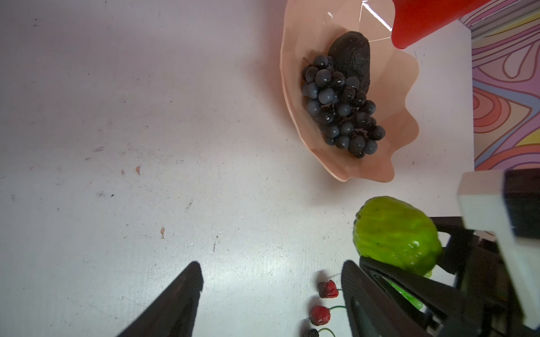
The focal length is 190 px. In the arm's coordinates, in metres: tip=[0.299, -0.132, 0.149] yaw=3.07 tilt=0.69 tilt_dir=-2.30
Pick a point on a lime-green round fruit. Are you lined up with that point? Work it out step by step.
Lime-green round fruit: pixel (394, 233)
Spot straight below the gripper: (213, 220)
Gap right in the picture ≈ 0.138 m
Gap up in the picture ≈ -0.003 m
Picture right, in the arm's axes = (cos(yaw), sin(yaw)) = (cos(3.07), sin(3.07)) = (-0.997, 0.072)
Picture up, in the arm's axes = (-sin(yaw), cos(yaw)) = (-0.072, -0.997)
Move = gap right × picture right + gap up × picture up = 0.138 × (-0.997, 0.072) + (-0.003) × (-0.072, -0.997) = (-0.137, 0.013) m
New position = tip + move = (0.299, -0.132) + (-0.137, 0.013) = (0.162, -0.119) m
Distance to move = √((-0.137)² + 0.013²) = 0.138 m
Lined up (within 0.02 m)? 0.138 ≥ 0.02, so no
